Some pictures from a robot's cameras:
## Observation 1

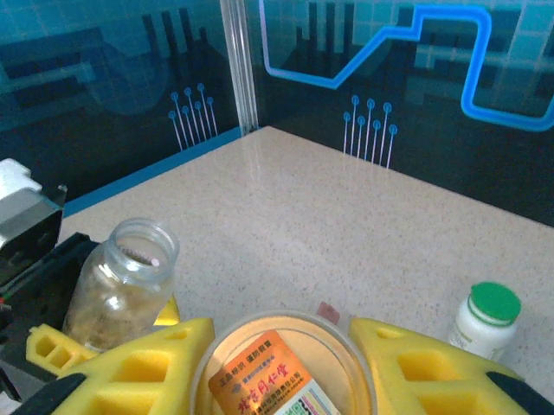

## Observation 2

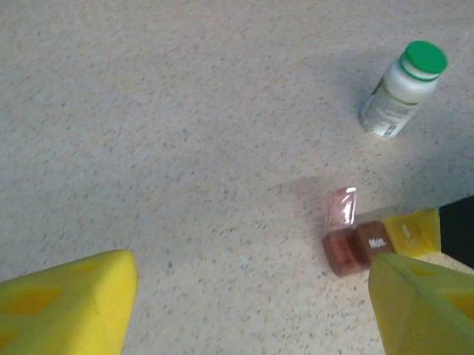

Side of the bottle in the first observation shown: left.
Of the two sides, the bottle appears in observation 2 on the right.
